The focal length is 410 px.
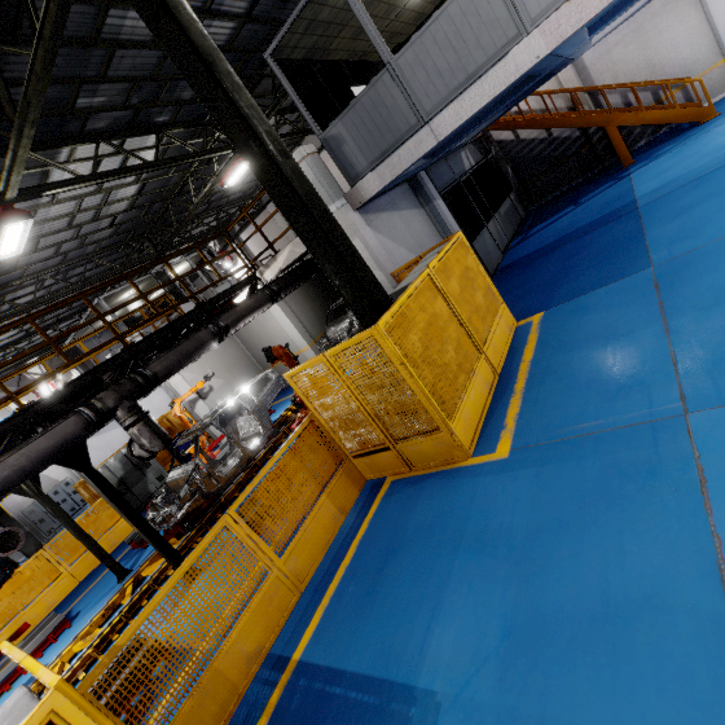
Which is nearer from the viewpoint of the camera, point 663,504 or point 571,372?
point 663,504

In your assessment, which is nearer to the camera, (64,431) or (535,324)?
(64,431)

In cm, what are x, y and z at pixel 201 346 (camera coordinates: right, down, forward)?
(-342, -36, 888)

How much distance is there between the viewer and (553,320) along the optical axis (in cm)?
755

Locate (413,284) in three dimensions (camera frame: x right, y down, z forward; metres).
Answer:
(0.76, -1.16, 6.07)

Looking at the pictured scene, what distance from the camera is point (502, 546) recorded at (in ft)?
13.4

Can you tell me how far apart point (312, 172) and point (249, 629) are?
7.97m

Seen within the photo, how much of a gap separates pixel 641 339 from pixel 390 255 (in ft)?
18.9

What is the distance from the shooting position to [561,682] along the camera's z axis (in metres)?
2.86

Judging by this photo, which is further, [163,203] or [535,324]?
[163,203]

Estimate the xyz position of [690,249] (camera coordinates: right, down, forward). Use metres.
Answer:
(5.35, -1.85, 6.60)

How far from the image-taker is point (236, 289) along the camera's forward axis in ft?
35.0

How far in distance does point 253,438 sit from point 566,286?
9.07 metres

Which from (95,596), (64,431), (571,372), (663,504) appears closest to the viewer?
(663,504)

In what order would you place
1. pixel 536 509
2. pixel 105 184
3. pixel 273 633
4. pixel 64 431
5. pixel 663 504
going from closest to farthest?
pixel 663 504 → pixel 536 509 → pixel 273 633 → pixel 64 431 → pixel 105 184

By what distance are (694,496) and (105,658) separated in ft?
17.5

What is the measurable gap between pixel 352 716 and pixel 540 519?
2.40 metres

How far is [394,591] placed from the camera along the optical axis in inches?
178

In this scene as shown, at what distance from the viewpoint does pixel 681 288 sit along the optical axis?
585cm

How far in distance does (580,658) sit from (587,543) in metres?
0.93

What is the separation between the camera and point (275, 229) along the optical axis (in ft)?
81.8

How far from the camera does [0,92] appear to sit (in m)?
6.95

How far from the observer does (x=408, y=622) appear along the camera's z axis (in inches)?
160
